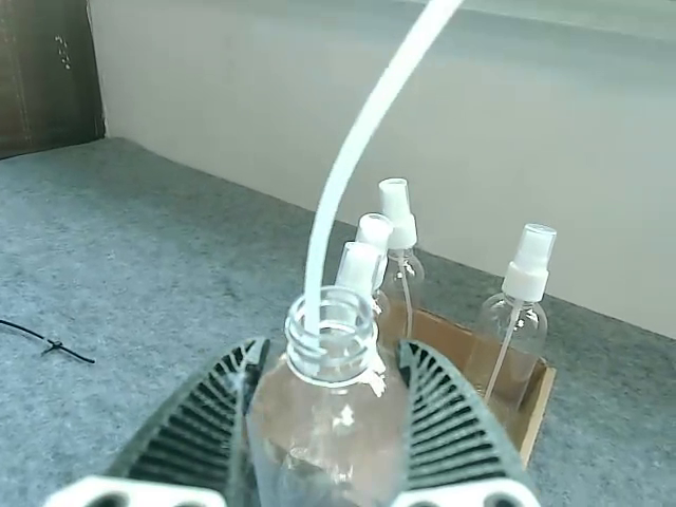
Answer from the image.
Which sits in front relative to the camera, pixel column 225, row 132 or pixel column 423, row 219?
pixel column 423, row 219
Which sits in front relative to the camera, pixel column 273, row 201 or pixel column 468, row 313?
pixel column 468, row 313
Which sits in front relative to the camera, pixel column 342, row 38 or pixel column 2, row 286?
pixel column 2, row 286
